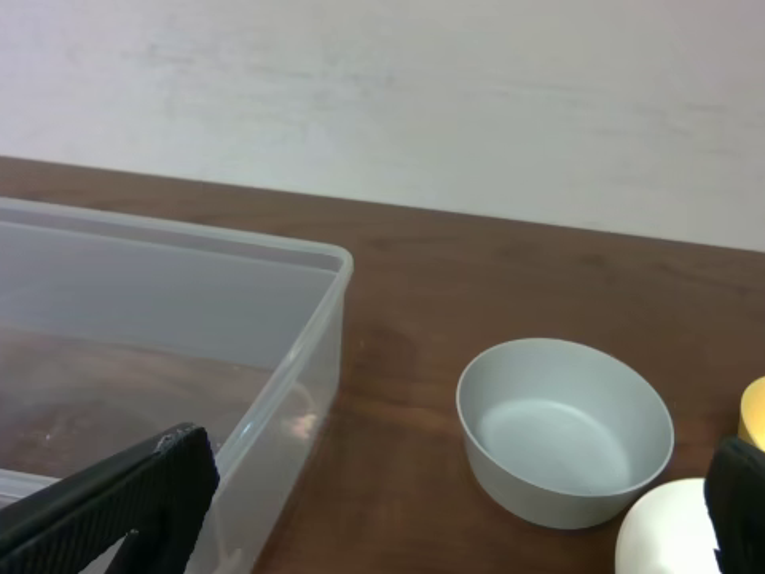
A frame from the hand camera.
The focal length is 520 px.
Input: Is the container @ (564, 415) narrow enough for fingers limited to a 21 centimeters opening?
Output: Yes
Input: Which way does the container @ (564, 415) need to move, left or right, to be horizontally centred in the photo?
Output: Left
